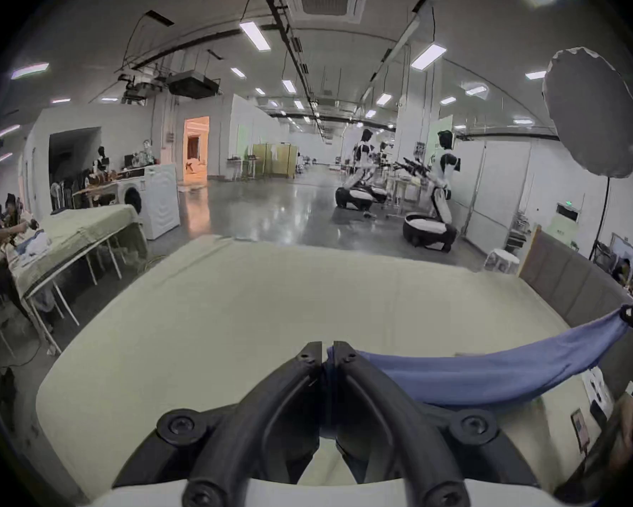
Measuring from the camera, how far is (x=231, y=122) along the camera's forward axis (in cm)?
531.0

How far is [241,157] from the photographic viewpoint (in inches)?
252.94

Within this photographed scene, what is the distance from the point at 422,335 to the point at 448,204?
12.864ft

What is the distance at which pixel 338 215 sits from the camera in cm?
338.3

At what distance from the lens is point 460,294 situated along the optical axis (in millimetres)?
677

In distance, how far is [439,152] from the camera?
2063 millimetres

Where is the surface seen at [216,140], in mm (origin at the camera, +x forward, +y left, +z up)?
(5523, 3357, 3737)

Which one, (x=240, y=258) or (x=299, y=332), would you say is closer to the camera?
(x=299, y=332)

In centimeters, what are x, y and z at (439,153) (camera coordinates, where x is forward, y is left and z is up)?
(203.9, -153.8, 128.1)

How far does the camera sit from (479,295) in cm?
67.1

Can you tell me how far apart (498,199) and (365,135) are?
252.7 cm

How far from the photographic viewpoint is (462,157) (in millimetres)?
2884

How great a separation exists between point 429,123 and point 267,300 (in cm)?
632.3

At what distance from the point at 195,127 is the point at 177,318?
7.96 metres

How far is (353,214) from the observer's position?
3.53 meters

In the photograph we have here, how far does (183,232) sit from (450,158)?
3.34 metres

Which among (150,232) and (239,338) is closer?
(239,338)

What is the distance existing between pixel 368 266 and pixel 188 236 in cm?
220.2

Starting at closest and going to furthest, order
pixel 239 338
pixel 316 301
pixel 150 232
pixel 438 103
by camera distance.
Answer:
pixel 239 338 < pixel 316 301 < pixel 150 232 < pixel 438 103

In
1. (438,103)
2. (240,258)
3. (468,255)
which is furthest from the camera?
(438,103)

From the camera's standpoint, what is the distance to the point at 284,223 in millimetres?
2836

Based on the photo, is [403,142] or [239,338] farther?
[403,142]

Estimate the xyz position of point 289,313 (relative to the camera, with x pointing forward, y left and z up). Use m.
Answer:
(0.537, 0.074, -0.164)
